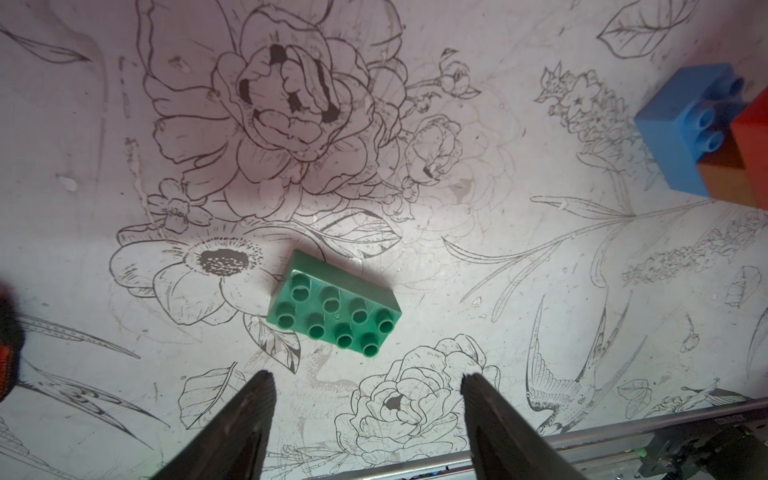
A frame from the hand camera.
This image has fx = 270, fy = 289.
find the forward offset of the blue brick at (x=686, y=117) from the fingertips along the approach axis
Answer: 8.2 centimetres
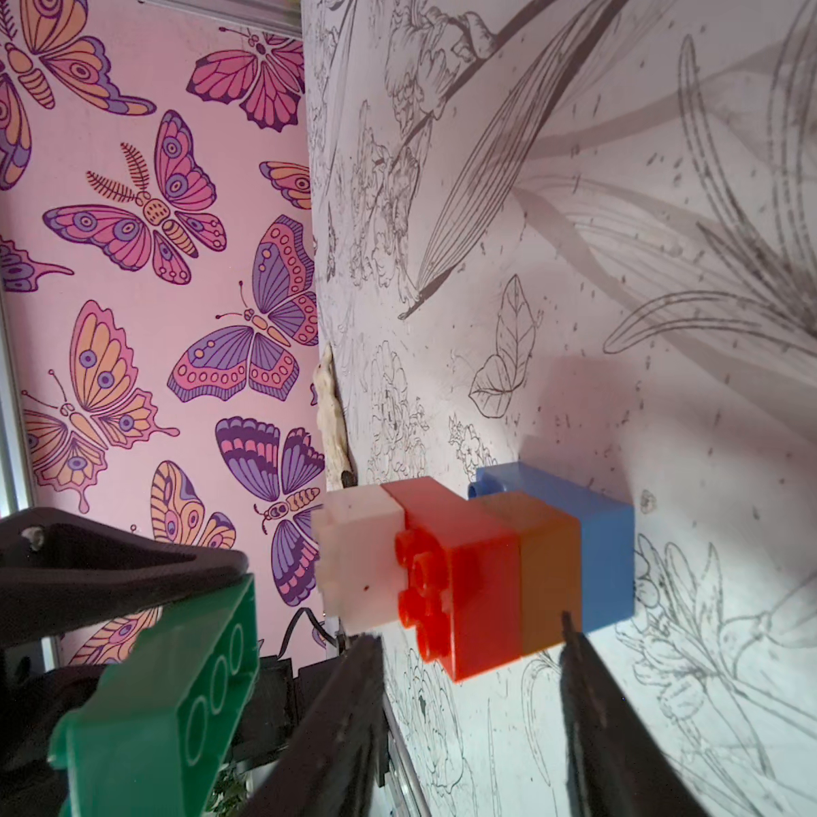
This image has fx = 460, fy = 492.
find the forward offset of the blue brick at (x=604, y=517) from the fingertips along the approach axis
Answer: 3.8 centimetres
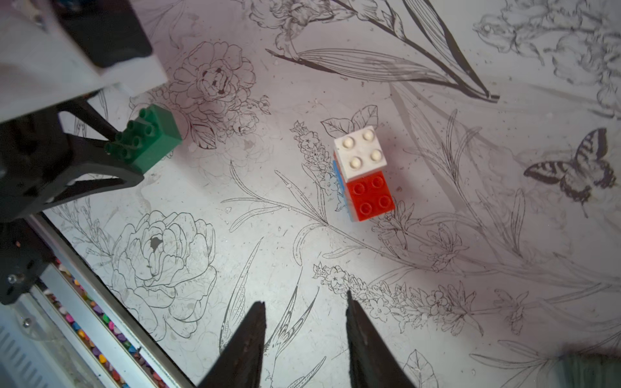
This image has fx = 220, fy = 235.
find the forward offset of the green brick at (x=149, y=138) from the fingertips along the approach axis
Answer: 12.0 centimetres
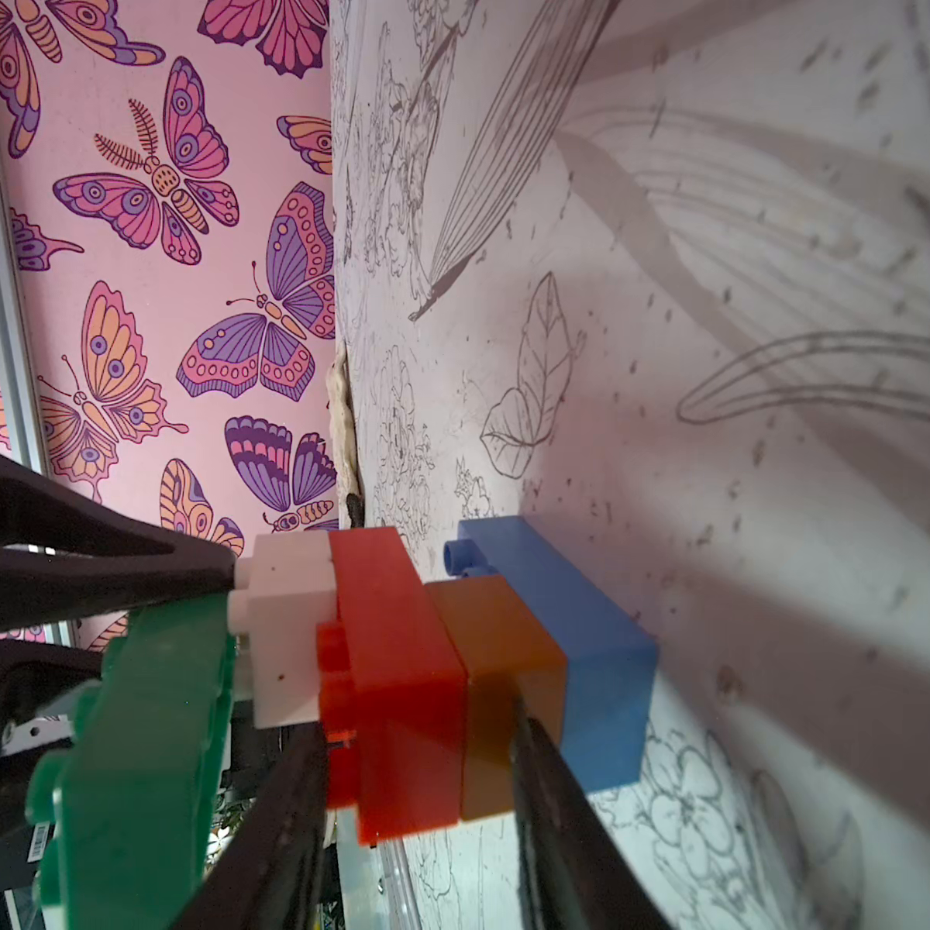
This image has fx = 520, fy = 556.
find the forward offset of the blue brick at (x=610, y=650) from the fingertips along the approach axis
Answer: 1.0 centimetres
